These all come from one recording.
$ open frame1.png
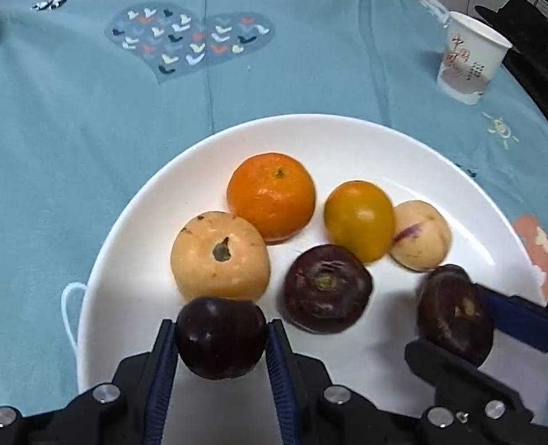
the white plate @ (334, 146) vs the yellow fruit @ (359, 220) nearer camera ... the yellow fruit
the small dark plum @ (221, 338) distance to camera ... 105 mm
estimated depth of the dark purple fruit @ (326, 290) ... 153 mm
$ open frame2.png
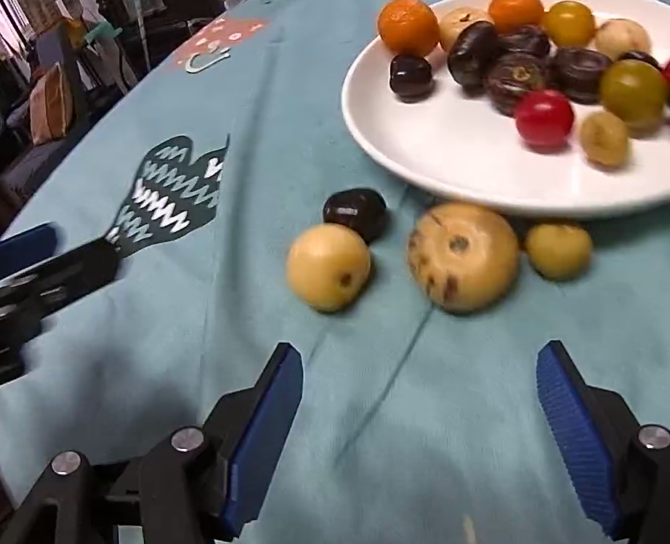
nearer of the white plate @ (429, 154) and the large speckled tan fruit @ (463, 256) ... the large speckled tan fruit
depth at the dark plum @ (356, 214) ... 216 mm
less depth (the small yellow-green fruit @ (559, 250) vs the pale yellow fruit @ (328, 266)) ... the small yellow-green fruit
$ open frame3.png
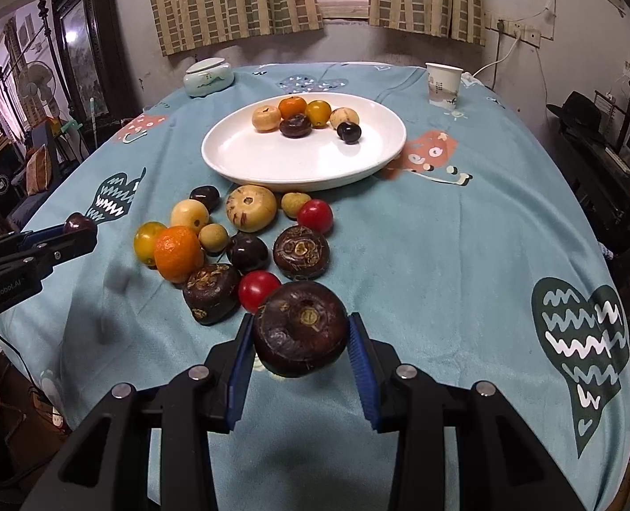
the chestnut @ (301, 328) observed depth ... 105 mm
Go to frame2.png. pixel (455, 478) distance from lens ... 146 mm
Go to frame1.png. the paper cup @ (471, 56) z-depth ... 273 mm
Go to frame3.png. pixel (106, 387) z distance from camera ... 145 mm
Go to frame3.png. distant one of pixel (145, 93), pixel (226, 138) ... pixel (145, 93)
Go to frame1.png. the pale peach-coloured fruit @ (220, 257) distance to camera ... 142 mm
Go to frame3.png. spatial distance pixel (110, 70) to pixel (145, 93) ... 323 mm
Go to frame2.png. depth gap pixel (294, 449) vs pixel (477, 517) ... 41 mm
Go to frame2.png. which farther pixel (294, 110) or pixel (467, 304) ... pixel (294, 110)
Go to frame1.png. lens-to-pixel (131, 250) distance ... 141 mm
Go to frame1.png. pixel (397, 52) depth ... 343 mm
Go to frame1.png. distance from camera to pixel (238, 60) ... 279 mm
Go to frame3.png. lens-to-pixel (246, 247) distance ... 200 mm
